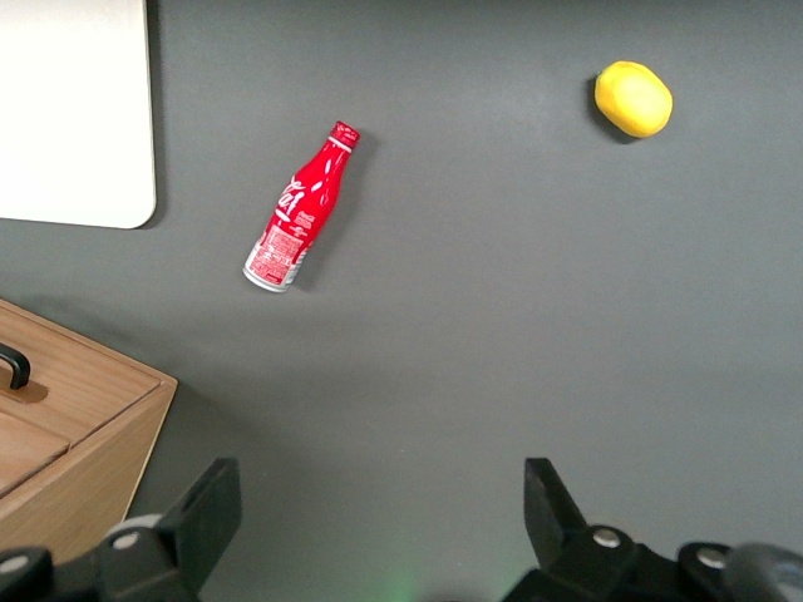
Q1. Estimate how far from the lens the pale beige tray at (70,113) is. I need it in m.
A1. It's roughly 0.513 m from the lens.

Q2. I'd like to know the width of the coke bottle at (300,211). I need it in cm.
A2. The coke bottle at (300,211): about 5.0 cm.

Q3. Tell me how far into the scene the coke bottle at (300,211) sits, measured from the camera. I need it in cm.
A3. Close to 47.8 cm.

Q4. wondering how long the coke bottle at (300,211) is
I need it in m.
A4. 0.185 m.

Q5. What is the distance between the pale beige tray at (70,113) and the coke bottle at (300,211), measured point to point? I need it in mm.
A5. That's roughly 280 mm.

